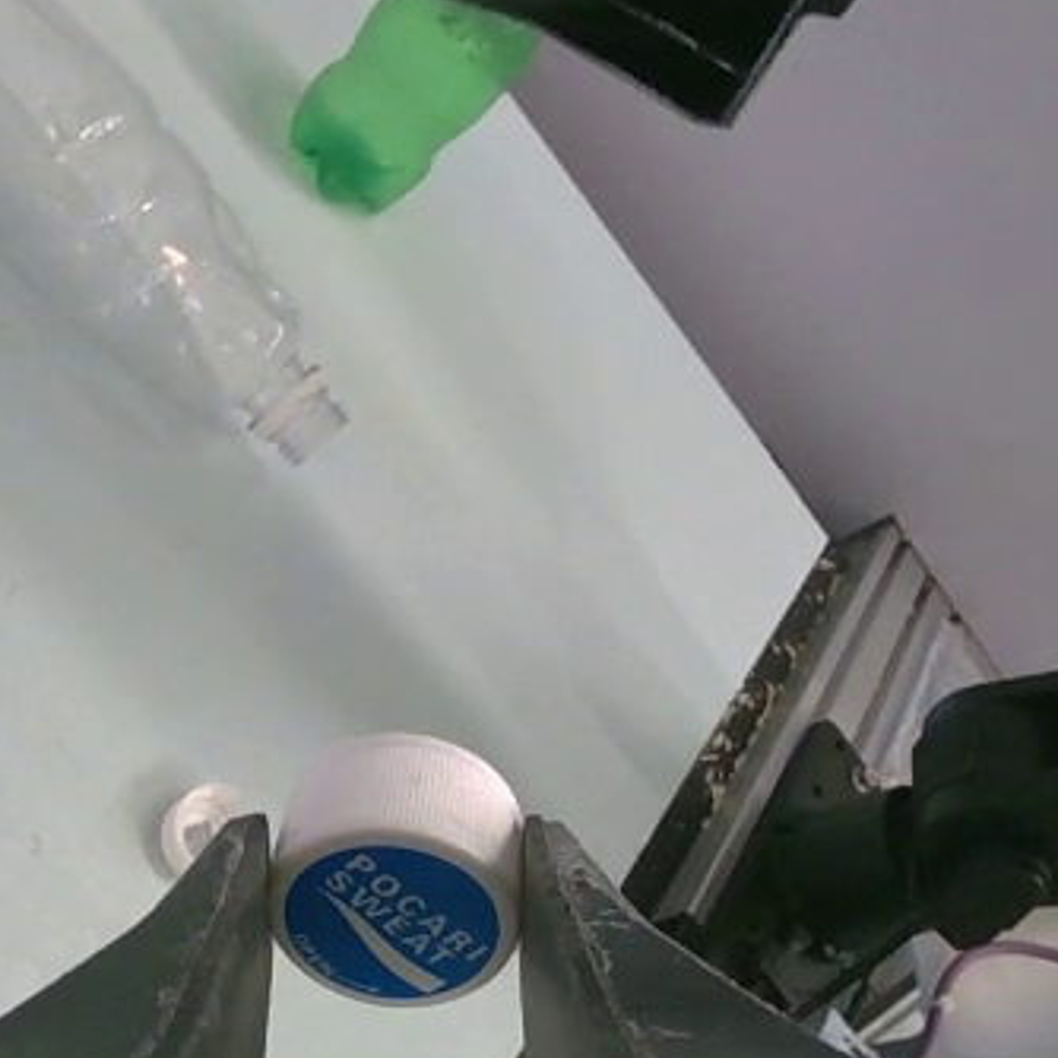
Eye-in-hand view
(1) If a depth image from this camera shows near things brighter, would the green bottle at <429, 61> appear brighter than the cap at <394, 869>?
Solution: no
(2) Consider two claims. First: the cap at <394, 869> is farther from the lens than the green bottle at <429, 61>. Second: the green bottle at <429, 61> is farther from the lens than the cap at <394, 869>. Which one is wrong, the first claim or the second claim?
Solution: the first claim
